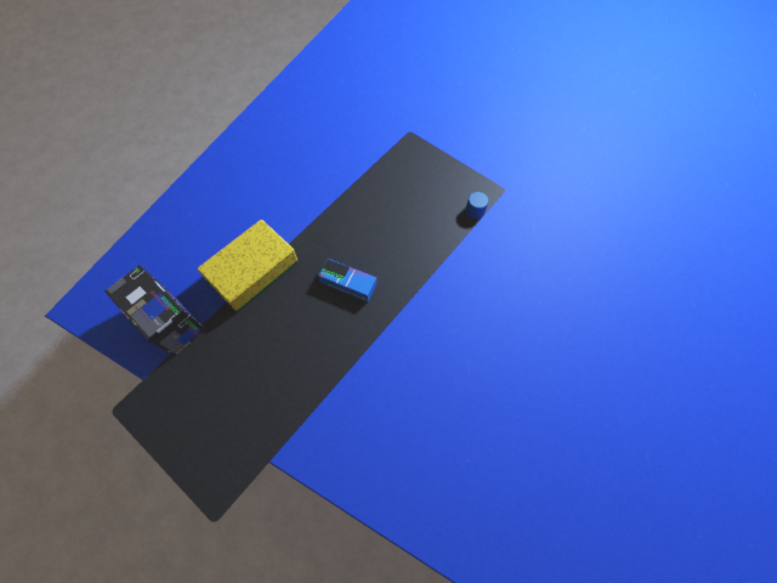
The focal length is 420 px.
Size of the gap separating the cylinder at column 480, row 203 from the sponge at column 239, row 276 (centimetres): 27.0 cm
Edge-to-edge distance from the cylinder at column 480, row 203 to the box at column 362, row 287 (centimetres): 18.5 cm
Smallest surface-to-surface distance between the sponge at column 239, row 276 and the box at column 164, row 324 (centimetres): 4.5 cm
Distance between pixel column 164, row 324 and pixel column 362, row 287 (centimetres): 25.0 cm
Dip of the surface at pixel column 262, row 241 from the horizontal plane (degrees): 0°
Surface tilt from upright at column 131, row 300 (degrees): 90°
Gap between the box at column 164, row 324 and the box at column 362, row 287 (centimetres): 16.9 cm
